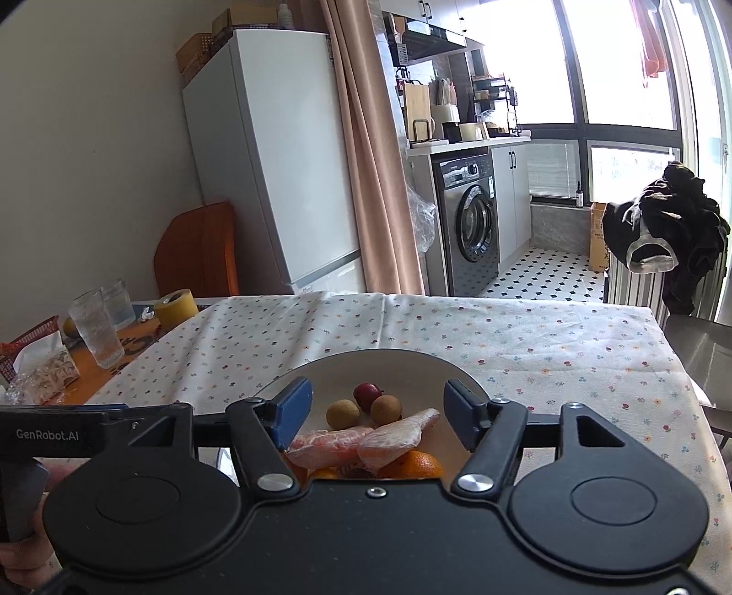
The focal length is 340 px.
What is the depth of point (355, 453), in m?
0.216
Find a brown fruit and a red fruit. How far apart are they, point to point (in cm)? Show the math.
Brown fruit: at (387, 408), depth ≈ 26.2 cm
Red fruit: at (367, 393), depth ≈ 28.3 cm
Offset across the image ≈ 1.8 cm
Depth offset = 28.3 - 26.2 = 2.1 cm
Straight-line distance = sqrt(offset across the image^2 + depth offset^2) = sqrt(1.8^2 + 2.1^2) = 2.8 cm
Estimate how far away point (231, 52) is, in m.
0.775
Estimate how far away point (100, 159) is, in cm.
90.5
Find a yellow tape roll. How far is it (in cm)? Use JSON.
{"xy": [174, 308], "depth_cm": 53.0}
